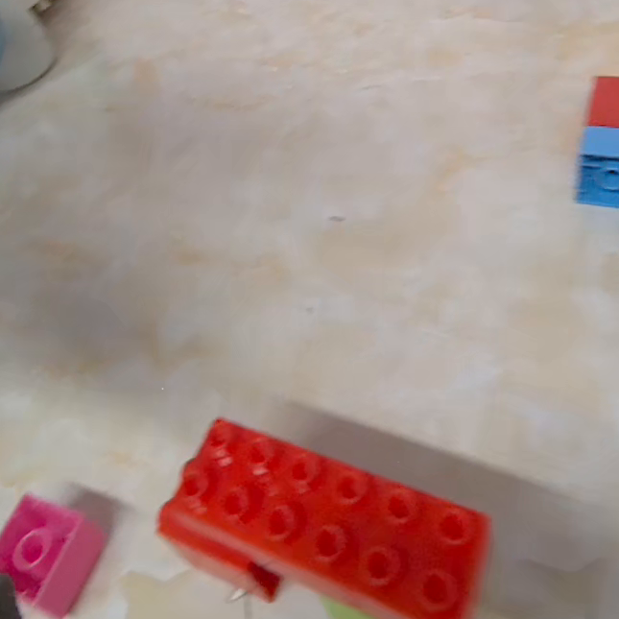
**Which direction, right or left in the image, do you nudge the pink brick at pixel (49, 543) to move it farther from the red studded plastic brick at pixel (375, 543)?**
left

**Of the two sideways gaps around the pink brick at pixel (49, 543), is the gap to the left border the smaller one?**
yes

